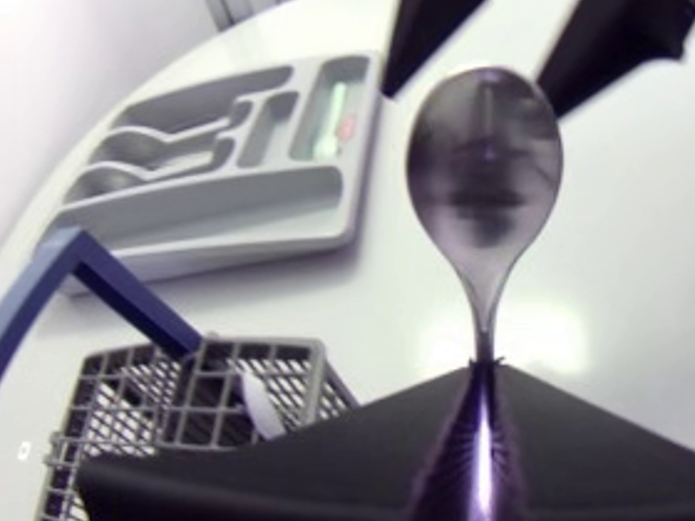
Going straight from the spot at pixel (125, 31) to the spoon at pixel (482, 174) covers 107.9 centimetres.
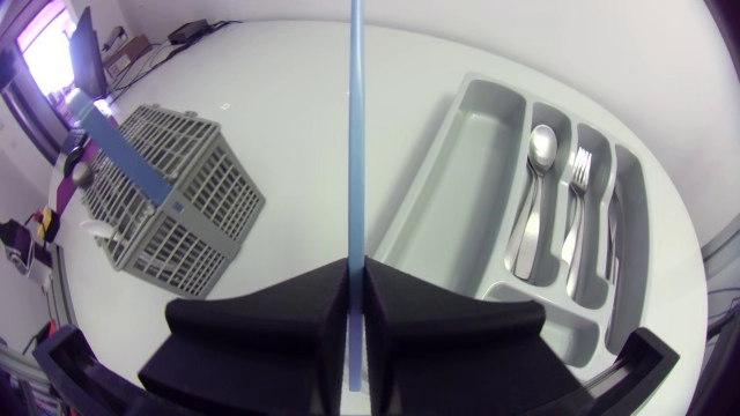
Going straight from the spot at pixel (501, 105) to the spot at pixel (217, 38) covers 87.3 centimetres.
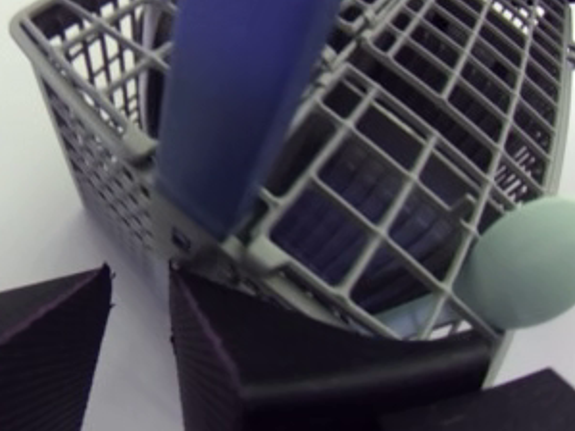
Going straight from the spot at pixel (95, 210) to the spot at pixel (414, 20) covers 15.1 centimetres.
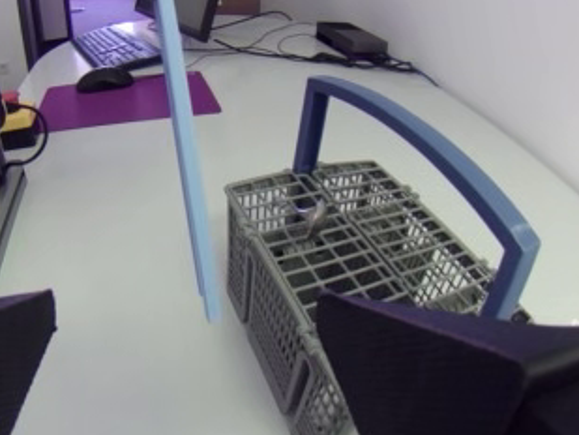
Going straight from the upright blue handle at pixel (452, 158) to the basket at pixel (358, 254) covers 10.2 centimetres.
